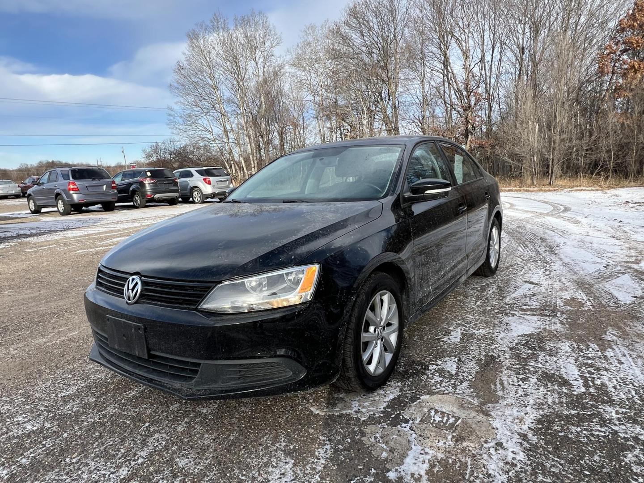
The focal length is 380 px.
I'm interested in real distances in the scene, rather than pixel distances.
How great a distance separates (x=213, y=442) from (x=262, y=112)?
33628 millimetres

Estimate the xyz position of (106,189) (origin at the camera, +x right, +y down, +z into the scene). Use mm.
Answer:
(-8253, -1993, 14492)

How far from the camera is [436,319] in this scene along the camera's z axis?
333 centimetres

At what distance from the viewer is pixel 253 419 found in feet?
6.91

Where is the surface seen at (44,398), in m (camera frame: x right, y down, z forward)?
(-1.76, 1.00, 2.41)

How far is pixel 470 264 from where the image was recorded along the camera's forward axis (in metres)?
3.72

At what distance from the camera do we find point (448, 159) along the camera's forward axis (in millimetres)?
3760

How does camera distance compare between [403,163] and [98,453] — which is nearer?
[98,453]

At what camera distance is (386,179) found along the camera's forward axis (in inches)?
112

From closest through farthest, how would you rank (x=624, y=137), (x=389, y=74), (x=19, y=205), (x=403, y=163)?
(x=403, y=163) < (x=624, y=137) < (x=19, y=205) < (x=389, y=74)

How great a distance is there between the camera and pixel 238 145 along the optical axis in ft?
108

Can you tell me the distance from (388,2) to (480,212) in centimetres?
2799

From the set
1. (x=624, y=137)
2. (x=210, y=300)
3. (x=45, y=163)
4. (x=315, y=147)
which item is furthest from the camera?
(x=45, y=163)

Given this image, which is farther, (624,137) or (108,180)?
(624,137)

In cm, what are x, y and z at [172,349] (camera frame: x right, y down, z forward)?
(-74, 54, 188)

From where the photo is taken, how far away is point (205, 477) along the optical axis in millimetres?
1720

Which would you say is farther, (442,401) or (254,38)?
(254,38)

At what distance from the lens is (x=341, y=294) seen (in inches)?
78.0

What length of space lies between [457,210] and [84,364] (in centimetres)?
327

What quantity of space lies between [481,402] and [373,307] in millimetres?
802

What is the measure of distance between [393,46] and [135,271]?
2951 centimetres

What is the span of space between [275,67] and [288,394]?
3412cm

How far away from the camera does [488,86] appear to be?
31406mm
